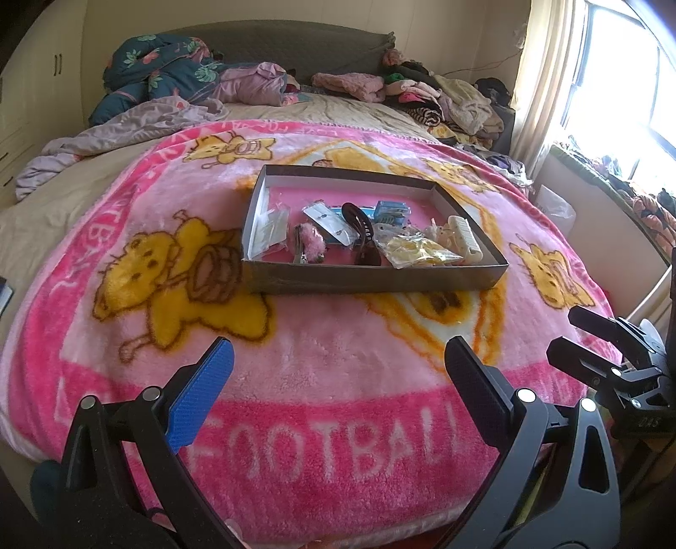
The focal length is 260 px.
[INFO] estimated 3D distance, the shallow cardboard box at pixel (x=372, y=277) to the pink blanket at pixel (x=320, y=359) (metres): 0.09
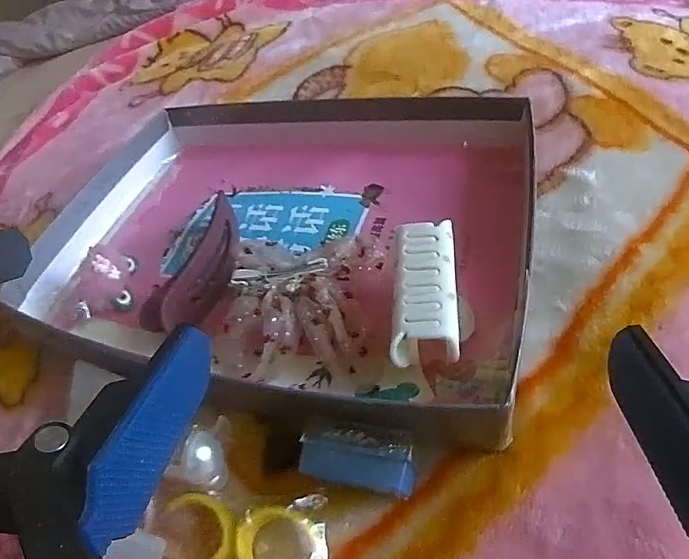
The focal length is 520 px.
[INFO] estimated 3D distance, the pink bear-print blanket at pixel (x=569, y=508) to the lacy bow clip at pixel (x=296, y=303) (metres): 0.15
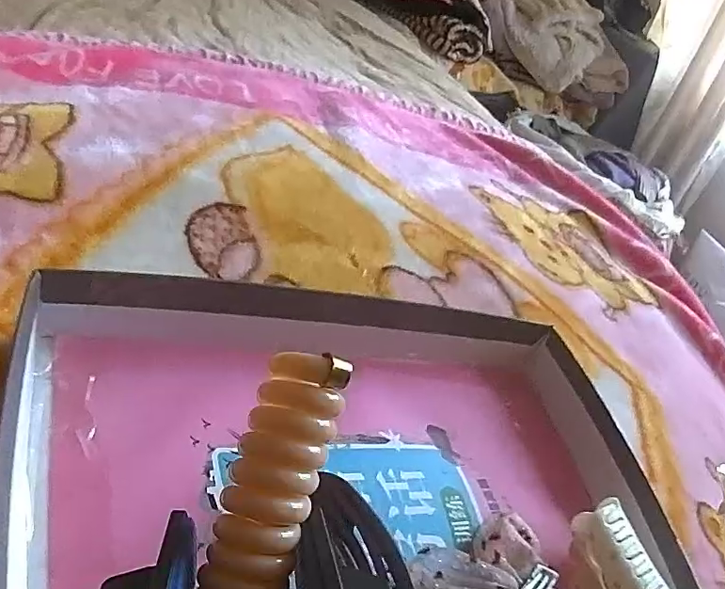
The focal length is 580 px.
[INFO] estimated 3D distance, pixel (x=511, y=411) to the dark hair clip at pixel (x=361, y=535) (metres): 0.16
